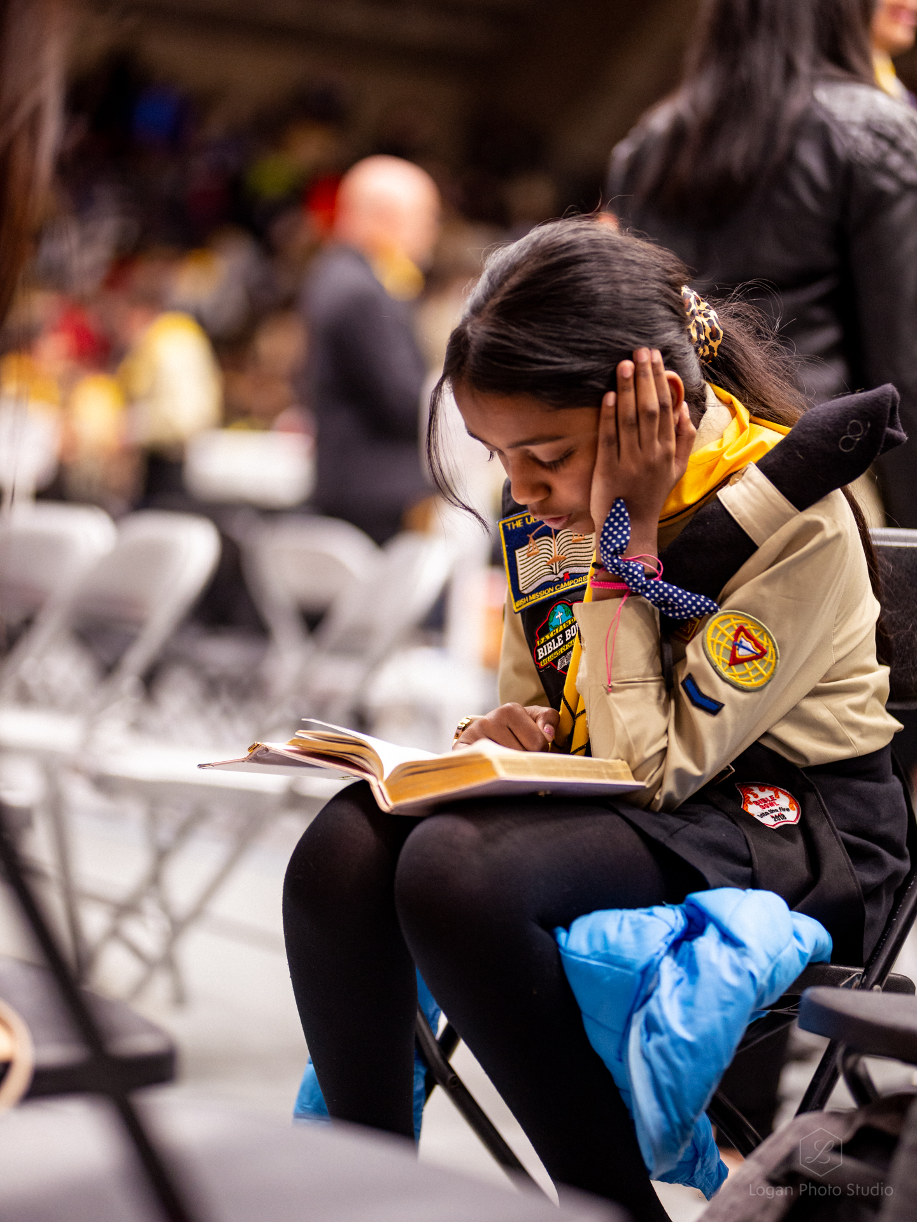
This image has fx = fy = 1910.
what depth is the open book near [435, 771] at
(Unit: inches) 47.5in.
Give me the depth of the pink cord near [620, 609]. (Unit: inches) 50.4in.
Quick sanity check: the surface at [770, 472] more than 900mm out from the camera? Yes.
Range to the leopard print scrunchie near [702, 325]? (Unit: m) 1.346m.
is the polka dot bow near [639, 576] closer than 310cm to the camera Yes.
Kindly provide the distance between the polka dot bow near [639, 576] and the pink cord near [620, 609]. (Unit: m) 0.025m.
